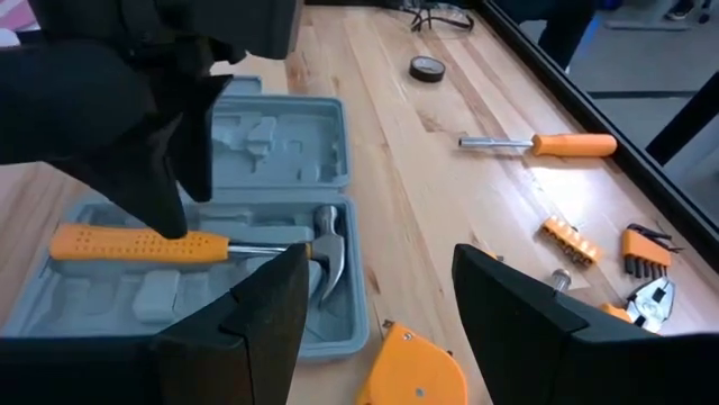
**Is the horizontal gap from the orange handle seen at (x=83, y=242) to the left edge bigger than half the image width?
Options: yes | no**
no

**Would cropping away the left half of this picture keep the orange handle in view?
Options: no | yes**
no

